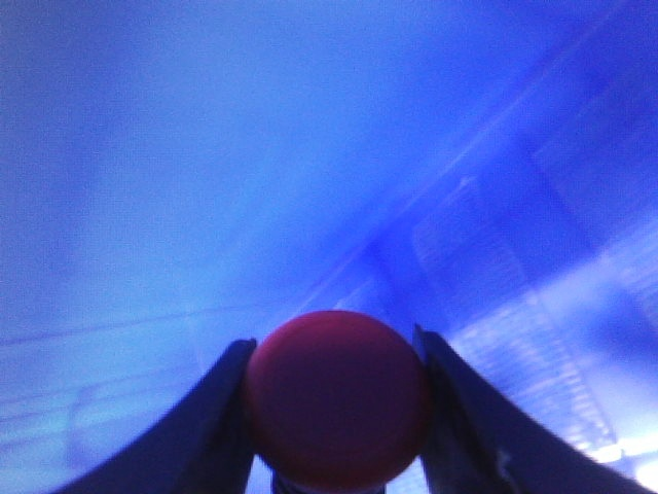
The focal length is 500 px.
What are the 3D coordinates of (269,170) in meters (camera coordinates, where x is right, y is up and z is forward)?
(-0.014, 0.017, 0.130)

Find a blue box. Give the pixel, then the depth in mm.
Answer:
[308, 154], 130 mm

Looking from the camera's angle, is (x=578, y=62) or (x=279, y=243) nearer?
(x=578, y=62)

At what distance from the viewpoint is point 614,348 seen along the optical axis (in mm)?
122

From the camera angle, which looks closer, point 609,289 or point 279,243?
point 609,289

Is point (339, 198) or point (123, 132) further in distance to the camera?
point (339, 198)

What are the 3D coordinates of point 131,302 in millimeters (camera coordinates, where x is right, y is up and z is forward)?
(-64, -22, 166)

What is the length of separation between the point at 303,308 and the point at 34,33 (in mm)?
164

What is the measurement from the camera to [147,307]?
173 millimetres

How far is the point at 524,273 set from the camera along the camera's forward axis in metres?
0.140

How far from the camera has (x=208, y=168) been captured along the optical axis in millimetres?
121

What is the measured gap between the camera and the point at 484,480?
67 millimetres

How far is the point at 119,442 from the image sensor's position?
0.268m

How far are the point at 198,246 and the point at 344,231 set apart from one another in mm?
51

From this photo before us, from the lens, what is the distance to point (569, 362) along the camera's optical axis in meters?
0.131

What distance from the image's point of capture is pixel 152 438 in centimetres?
7.6

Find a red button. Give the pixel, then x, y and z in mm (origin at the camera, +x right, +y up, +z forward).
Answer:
(336, 396), at (2, -29, 91)

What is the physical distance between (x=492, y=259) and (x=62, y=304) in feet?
0.421

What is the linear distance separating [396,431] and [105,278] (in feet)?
0.325
